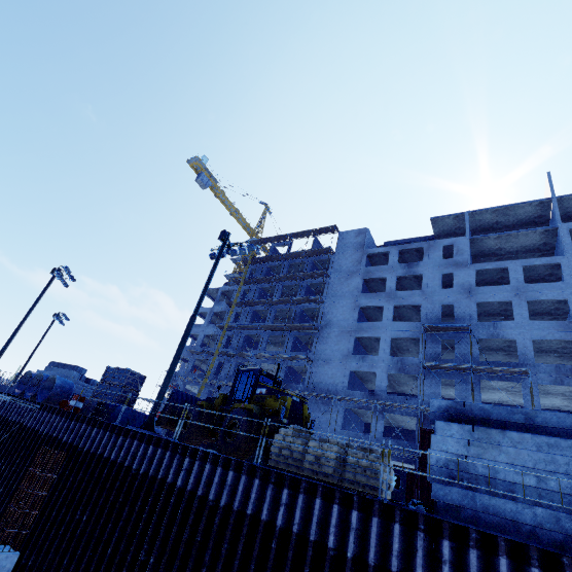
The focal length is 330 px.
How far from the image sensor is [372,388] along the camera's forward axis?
4125 centimetres

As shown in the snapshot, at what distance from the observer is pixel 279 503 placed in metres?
9.16

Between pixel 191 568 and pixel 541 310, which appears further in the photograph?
pixel 541 310

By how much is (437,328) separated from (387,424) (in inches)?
512

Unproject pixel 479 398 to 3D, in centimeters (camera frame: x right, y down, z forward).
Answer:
(1666, 975, 2912)

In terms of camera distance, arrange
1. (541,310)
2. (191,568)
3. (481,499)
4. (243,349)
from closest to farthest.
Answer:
(481,499) → (191,568) → (541,310) → (243,349)

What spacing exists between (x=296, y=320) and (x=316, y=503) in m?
34.7

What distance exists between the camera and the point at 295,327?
4148 cm

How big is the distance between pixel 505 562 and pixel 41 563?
15.2m

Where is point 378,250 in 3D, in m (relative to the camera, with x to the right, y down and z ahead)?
(11.87, -4.57, 43.45)

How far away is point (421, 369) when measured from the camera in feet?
102

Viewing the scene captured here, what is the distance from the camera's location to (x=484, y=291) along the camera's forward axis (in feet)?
112

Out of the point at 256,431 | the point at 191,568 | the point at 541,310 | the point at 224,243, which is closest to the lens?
the point at 191,568

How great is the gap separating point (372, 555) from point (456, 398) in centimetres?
2624

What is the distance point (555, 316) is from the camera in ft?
111

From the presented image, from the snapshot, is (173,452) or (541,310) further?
(541,310)

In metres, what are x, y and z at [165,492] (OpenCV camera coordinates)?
(-4.12, 7.01, 10.92)

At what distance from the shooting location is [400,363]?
33.9 meters

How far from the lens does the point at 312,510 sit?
8683 mm

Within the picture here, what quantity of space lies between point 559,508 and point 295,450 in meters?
6.60

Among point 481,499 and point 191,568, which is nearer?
point 481,499

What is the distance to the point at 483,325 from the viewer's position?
32342 mm

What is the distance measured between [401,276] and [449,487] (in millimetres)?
33636
